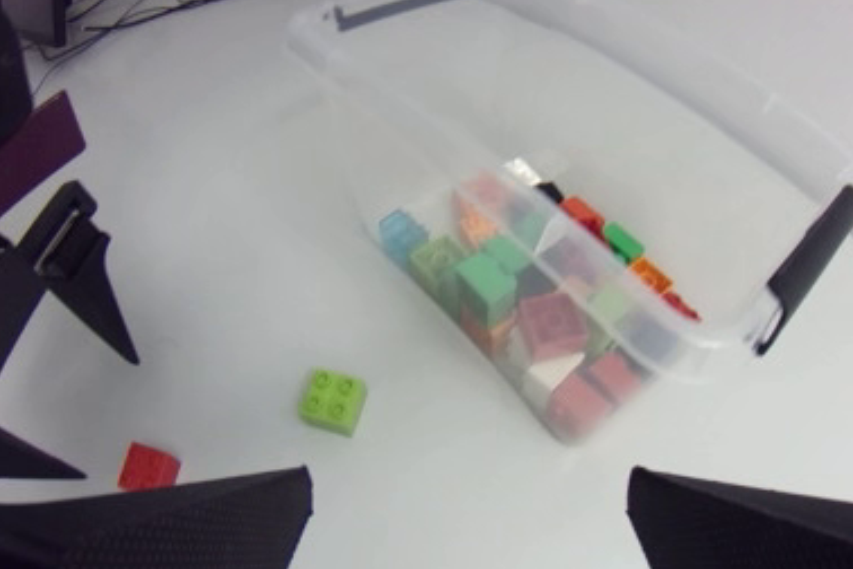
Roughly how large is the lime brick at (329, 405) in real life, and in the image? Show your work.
Real size ≈ 3.6 cm
Opposite edges: (322, 430), (341, 372)
Apparent size = √((341 - 322)² + (430 - 372)²) = 61 px
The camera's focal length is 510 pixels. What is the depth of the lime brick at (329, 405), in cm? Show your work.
Distance from the camera = focal length · real size / apparent size = 510 · 3.6 / 61 = 30.1 cm
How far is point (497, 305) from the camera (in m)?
0.267
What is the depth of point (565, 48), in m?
0.305
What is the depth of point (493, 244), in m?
0.227
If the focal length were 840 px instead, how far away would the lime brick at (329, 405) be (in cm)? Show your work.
Distance from the camera = focal length · real size / apparent size = 840 · 3.6 / 61 = 49.6 cm
